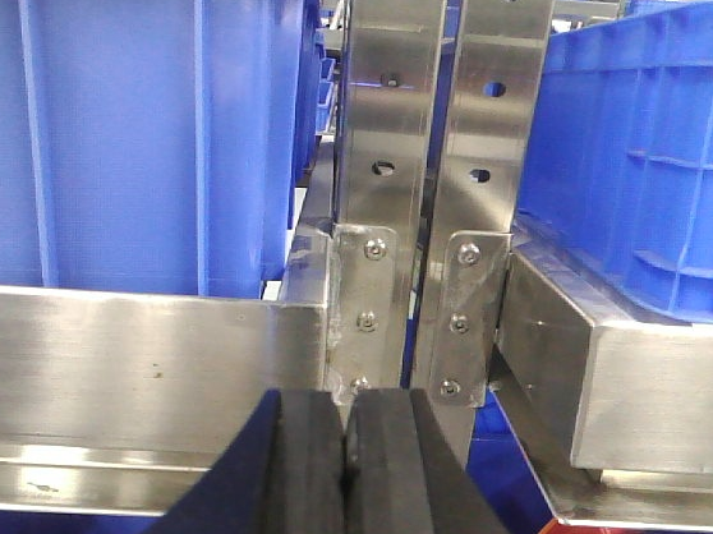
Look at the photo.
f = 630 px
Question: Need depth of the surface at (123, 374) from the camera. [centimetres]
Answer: 27.6 cm

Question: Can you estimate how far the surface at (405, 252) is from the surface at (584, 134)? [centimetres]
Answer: 17.0 cm

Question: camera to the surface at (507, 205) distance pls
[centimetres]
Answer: 38.3 cm

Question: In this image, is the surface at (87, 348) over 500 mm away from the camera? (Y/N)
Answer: N

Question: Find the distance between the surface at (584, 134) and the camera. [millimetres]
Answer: 454 mm

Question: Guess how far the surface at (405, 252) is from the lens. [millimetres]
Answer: 388 mm

